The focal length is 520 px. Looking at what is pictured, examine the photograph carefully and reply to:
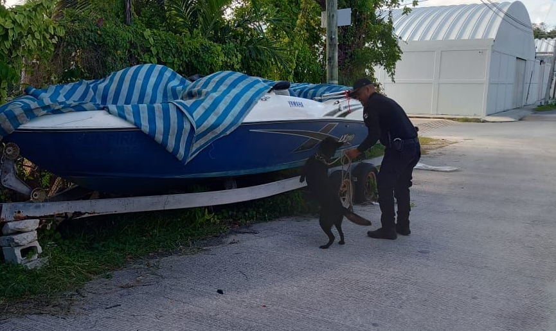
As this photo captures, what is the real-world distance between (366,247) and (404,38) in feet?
81.5

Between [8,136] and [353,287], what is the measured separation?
128 inches

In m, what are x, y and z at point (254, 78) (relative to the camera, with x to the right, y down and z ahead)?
(-0.28, -1.04, 6.11)

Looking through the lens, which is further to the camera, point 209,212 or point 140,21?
point 140,21

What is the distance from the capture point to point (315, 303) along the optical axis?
13.0 feet

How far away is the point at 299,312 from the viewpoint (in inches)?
151

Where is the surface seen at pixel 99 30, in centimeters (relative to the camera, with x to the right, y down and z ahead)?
(-220, -166, 635)

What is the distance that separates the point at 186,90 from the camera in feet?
18.2

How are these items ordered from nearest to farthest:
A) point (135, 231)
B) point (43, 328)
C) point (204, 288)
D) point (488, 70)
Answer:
point (43, 328)
point (204, 288)
point (135, 231)
point (488, 70)

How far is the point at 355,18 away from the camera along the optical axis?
492 inches

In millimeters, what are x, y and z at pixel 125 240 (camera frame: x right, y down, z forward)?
(-1540, 760, 5207)

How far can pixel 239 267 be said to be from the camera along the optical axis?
15.6 ft

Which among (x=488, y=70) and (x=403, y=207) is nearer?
(x=403, y=207)

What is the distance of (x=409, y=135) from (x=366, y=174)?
171 cm

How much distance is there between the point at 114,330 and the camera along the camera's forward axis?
3.52m

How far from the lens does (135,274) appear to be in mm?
4566

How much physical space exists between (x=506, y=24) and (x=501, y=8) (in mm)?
1160

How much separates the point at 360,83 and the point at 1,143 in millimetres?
3617

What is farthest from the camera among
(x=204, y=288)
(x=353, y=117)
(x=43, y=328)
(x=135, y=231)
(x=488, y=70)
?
(x=488, y=70)

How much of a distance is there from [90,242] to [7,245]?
96 centimetres

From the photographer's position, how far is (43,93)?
16.7ft

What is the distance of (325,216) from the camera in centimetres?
525

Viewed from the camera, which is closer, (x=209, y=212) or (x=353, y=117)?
(x=209, y=212)
